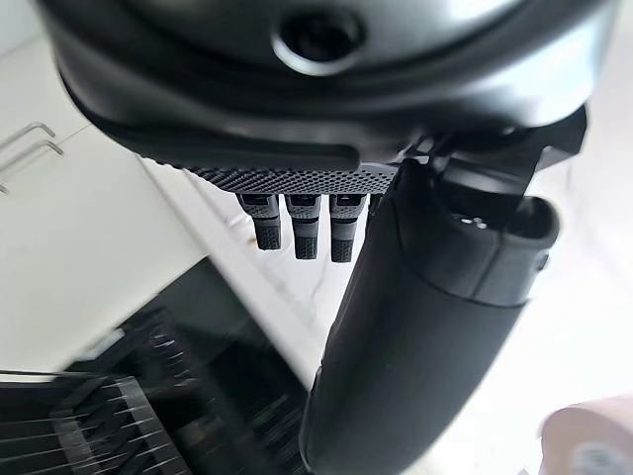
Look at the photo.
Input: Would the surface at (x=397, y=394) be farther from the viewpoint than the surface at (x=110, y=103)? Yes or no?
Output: yes
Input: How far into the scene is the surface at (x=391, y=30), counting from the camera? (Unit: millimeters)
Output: Looks like 38 mm.
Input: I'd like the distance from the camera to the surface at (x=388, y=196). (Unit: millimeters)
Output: That's 65 mm.
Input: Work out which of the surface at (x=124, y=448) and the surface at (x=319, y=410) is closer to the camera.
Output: The surface at (x=319, y=410), it seems.
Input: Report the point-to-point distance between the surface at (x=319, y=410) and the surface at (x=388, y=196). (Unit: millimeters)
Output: Close to 67 mm.
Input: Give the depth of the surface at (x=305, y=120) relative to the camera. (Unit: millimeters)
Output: 48 mm.
